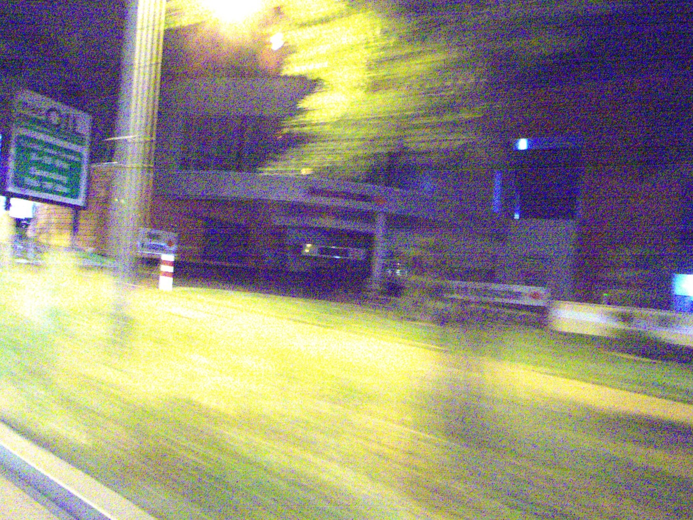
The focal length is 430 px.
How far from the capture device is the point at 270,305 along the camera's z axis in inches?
440

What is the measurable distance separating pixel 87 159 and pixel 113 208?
283cm

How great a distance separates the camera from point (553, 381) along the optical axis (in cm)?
657

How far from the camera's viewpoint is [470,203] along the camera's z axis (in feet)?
9.51

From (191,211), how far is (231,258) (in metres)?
5.31

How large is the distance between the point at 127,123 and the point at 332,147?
282cm

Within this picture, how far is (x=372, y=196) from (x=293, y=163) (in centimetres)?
2252

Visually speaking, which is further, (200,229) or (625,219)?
(625,219)

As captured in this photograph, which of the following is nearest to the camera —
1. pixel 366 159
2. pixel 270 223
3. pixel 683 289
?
pixel 366 159

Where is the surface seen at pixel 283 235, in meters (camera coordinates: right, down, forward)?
(-5.93, -2.23, 39.65)

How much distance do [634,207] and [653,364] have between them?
99.9 feet

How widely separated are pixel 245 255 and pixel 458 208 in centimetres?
3293

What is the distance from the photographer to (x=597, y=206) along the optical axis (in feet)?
114

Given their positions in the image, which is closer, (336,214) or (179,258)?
(179,258)

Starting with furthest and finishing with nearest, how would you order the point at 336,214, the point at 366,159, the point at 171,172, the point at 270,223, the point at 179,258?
the point at 270,223
the point at 336,214
the point at 179,258
the point at 171,172
the point at 366,159

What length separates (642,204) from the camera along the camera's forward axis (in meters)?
33.7

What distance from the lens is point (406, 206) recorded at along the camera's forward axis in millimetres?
26264

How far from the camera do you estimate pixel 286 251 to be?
133 feet

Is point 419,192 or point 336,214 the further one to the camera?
point 336,214

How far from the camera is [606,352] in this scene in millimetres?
9444

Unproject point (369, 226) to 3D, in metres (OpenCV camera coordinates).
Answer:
(1.93, -2.77, 37.75)

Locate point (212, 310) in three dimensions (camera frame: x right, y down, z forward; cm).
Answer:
(-312, 112, 970)

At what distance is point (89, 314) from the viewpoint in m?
6.54
